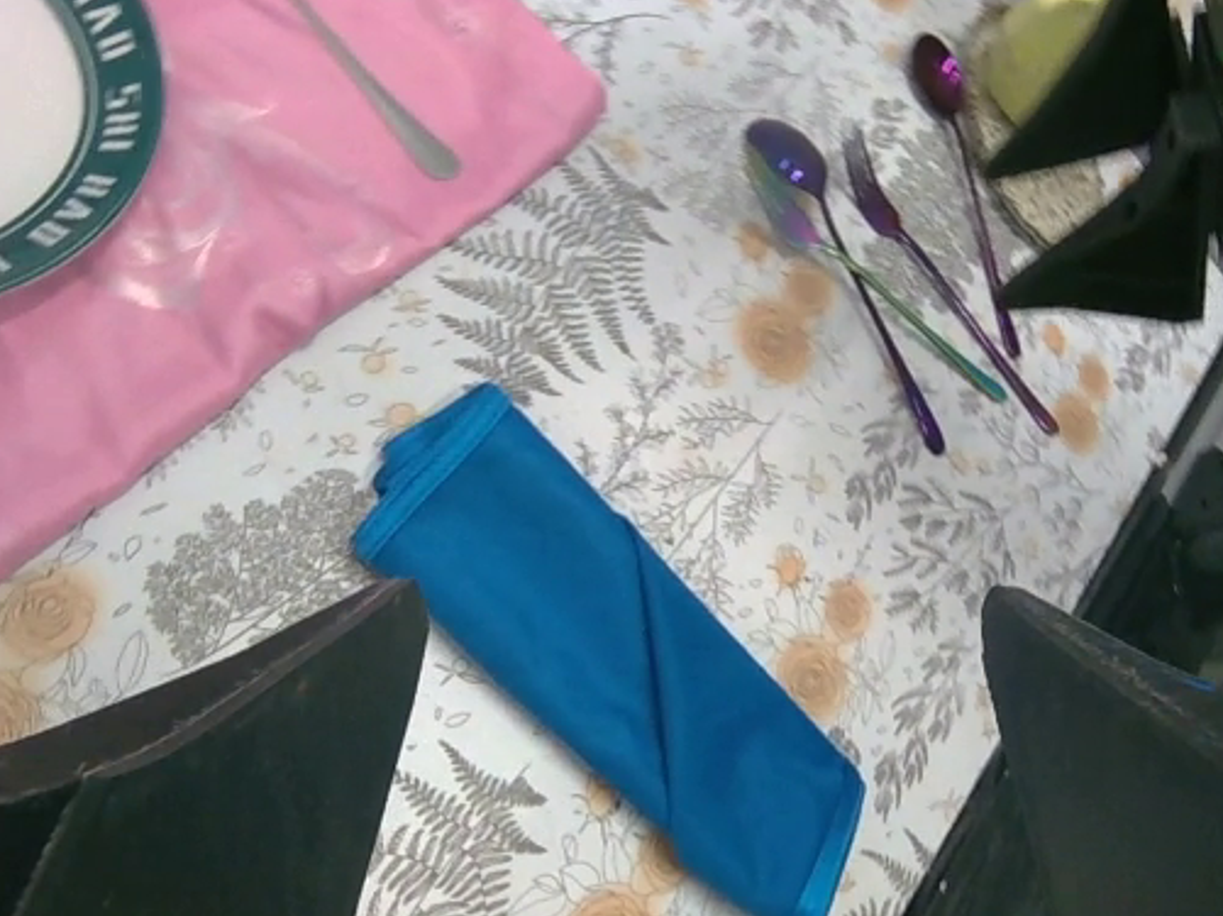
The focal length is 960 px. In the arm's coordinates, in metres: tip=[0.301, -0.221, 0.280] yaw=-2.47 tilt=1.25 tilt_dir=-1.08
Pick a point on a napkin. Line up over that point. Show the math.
Napkin: pixel (535, 577)
Where the gripper would land: (386, 727)
Error right in the image ≈ 0.049 m
Error up in the image ≈ 0.060 m
Image right, in the arm's axes = (cos(yaw), sin(yaw)) = (cos(-2.47), sin(-2.47)) = (-0.783, -0.622)
Image up, in the arm's axes = (-sin(yaw), cos(yaw)) = (0.622, -0.783)
Move = error right × image right + error up × image up = 0.049 × (-0.783, -0.622) + 0.060 × (0.622, -0.783) = (-0.001, -0.077) m
New position = tip + move = (0.301, -0.221) + (-0.001, -0.077) = (0.300, -0.298) m
Length of the move = √((-0.001)² + (-0.077)²) = 0.077 m
Lined up before moving (within 0.02 m)? 0.077 ≥ 0.02, so no
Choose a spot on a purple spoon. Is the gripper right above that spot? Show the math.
Purple spoon: pixel (789, 152)
Where the gripper would land: (386, 727)
Error right in the image ≈ 0.173 m
Error up in the image ≈ 0.306 m
Image right, in the arm's axes = (cos(yaw), sin(yaw)) = (cos(-2.47), sin(-2.47)) = (-0.783, -0.622)
Image up, in the arm's axes = (-sin(yaw), cos(yaw)) = (0.622, -0.783)
Move = error right × image right + error up × image up = 0.173 × (-0.783, -0.622) + 0.306 × (0.622, -0.783) = (0.055, -0.347) m
New position = tip + move = (0.301, -0.221) + (0.055, -0.347) = (0.356, -0.568) m
Length of the move = √(0.055² + (-0.347)²) = 0.351 m
Lined up (within 0.02 m)? 0.351 ≥ 0.02, so no
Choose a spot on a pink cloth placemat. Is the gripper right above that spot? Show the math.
Pink cloth placemat: pixel (279, 206)
Where the gripper would land: (386, 727)
Error right in the image ≈ -0.066 m
Error up in the image ≈ 0.195 m
Image right, in the arm's axes = (cos(yaw), sin(yaw)) = (cos(-2.47), sin(-2.47)) = (-0.783, -0.622)
Image up, in the arm's axes = (-sin(yaw), cos(yaw)) = (0.622, -0.783)
Move = error right × image right + error up × image up = -0.066 × (-0.783, -0.622) + 0.195 × (0.622, -0.783) = (0.173, -0.112) m
New position = tip + move = (0.301, -0.221) + (0.173, -0.112) = (0.474, -0.333) m
Length of the move = √(0.173² + (-0.112)²) = 0.206 m
Lined up (within 0.02 m)? 0.206 ≥ 0.02, so no
